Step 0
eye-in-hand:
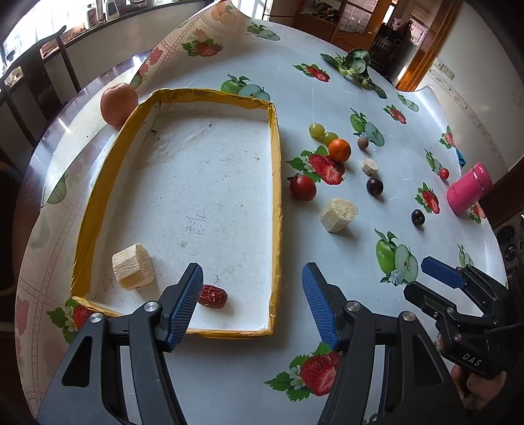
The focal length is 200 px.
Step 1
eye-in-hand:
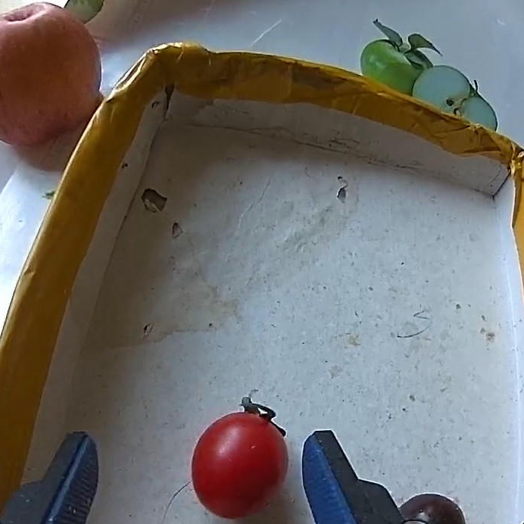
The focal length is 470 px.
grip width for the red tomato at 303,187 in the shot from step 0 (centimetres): 3.1
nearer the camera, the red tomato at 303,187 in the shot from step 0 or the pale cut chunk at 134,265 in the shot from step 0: pale cut chunk
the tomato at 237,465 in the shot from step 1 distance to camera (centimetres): 13.3
